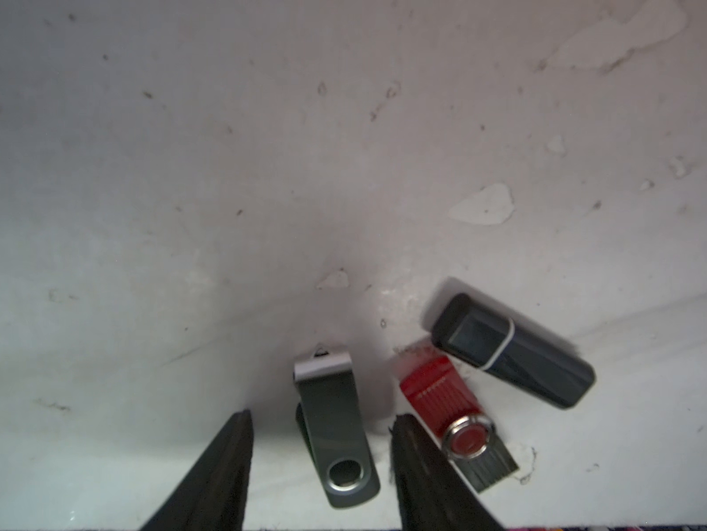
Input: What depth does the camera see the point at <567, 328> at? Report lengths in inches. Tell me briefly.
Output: Estimated at 4.2 inches.
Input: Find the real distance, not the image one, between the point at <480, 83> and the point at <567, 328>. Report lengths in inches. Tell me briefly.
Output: Roughly 3.1 inches in a straight line.
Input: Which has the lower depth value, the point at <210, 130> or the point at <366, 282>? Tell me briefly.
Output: the point at <210, 130>
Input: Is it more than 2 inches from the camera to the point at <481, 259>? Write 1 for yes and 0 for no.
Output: 1
